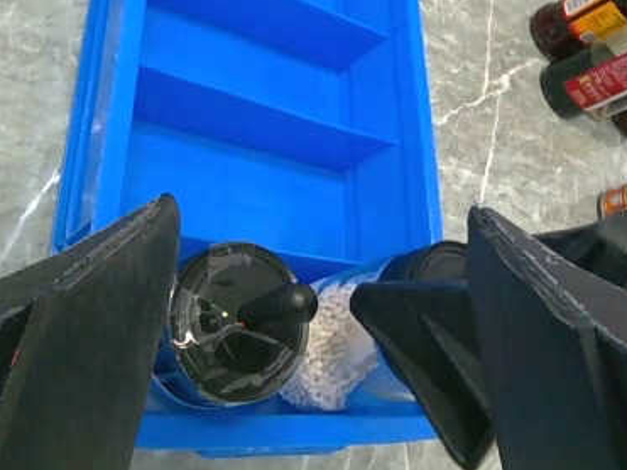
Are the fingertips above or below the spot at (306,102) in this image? The fingertips appear below the spot at (306,102) in the image.
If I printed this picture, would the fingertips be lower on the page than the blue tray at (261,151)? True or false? True.
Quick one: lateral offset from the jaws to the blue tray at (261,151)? From here, 52 mm to the left.
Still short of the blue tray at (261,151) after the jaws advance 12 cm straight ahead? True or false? True.
